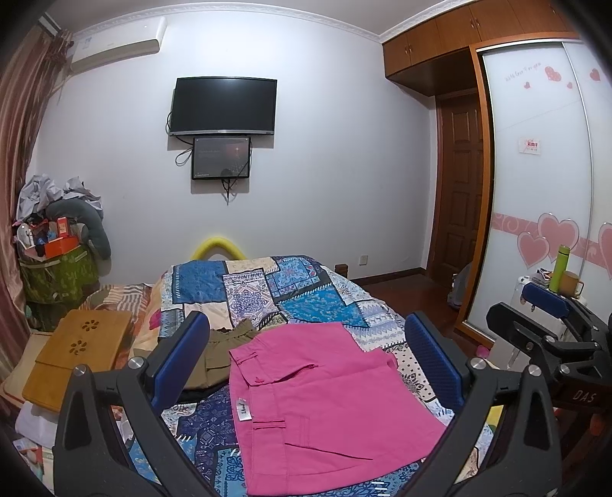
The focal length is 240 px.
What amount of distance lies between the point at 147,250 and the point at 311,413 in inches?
65.74

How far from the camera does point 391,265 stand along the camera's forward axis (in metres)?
2.377

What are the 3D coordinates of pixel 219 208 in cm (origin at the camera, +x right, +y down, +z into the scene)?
(-63.2, -27.6, 159.6)

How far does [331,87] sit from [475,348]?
7.487 ft

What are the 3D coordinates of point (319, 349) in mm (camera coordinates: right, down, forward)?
(29, 239, 511)

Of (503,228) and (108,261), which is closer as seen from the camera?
(503,228)

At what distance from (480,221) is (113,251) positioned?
258.3 centimetres

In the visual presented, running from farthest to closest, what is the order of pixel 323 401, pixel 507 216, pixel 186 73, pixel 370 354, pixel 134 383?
1. pixel 186 73
2. pixel 507 216
3. pixel 370 354
4. pixel 323 401
5. pixel 134 383

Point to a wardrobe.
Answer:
(535, 191)

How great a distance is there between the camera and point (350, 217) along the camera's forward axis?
202.8 centimetres

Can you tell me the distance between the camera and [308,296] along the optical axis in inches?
33.78

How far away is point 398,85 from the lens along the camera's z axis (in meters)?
1.880

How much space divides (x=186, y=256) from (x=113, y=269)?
65.3 centimetres

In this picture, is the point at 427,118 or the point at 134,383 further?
the point at 427,118

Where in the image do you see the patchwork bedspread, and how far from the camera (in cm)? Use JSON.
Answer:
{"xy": [306, 290], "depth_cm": 88.6}

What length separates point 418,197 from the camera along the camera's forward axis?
2308 mm

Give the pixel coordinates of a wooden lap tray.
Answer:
[80, 352]

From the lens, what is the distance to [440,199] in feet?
7.393

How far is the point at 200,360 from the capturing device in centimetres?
50.0

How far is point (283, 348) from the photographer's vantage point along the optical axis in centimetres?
49.3
